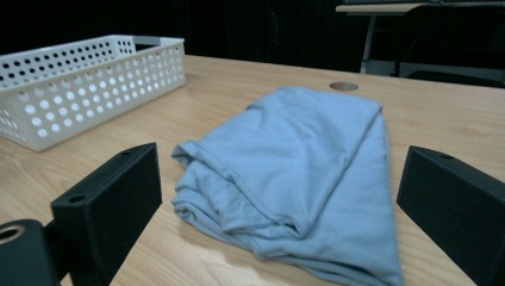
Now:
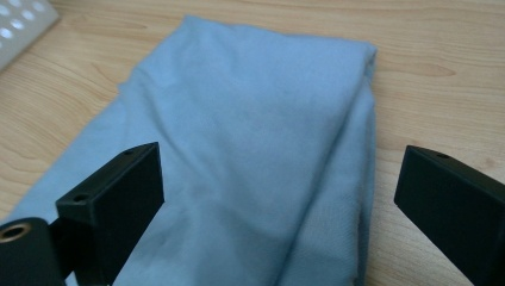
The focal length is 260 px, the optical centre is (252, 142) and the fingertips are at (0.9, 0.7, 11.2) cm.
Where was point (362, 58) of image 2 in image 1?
[377, 105]
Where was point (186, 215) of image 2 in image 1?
[297, 147]
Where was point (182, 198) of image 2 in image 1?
[295, 141]
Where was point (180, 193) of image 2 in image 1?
[294, 139]
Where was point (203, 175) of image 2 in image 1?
[308, 133]
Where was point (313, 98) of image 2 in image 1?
[354, 115]
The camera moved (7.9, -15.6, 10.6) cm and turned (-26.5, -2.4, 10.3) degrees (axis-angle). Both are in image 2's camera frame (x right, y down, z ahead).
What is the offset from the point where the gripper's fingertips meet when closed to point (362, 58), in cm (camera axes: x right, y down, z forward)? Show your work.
Match in image 1: (377, 105)
Lens distortion: small
With the camera's turn undone = (377, 105) rotated by (26.5, 2.4, -10.3) degrees = (398, -71)
Disparity in y = -71 − 58 = -129 px
Pixels from centre = -71 − 142 = -213 px
Depth = (focal length × move down − pixels from centre × move ahead) ÷ disparity = (260 × (-15.6) − (-213) × 10.6) ÷ (-129) = (-4056 − (-2257.8)) ÷ (-129) = -1798.2 ÷ (-129) = 13.9 cm
Right of the camera = (x − centre x) × depth ÷ focal length = (362 − 252) × 13.9 ÷ 260 = 5.9 cm
Down from the camera = (y − centre y) × depth ÷ focal length = (58 − 142) × 13.9 ÷ 260 = -4.5 cm
Offset = (right, down, depth) − fingertips = (5.9, -4.5, 13.9) − (0.9, 0.7, 11.2) = (5.0, -5.2, 2.7) cm
Is that point where the fingertips would close? no
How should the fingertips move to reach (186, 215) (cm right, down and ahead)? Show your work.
Match in image 1: (297, 147)
Lens distortion: small
With the camera's turn undone = (297, 147) rotated by (26.5, 2.4, -10.3) degrees = (303, 8)
Disparity in y = 8 − 215 = -207 px
Pixels from centre = 8 − 142 = -134 px
Depth = (focal length × move down − pixels from centre × move ahead) ÷ disparity = (260 × (-15.6) − (-134) × 10.6) ÷ (-207) = (-4056 − (-1420.4)) ÷ (-207) = -2635.6 ÷ (-207) = 12.7 cm
Right of the camera = (x − centre x) × depth ÷ focal length = (186 − 252) × 12.7 ÷ 260 = -3.2 cm
Down from the camera = (y − centre y) × depth ÷ focal length = (215 − 142) × 12.7 ÷ 260 = 3.6 cm
Offset = (right, down, depth) − fingertips = (-3.2, 3.6, 12.7) − (0.9, 0.7, 11.2) = (-4.1, 2.9, 1.5) cm
Is that point where the fingertips would close? no
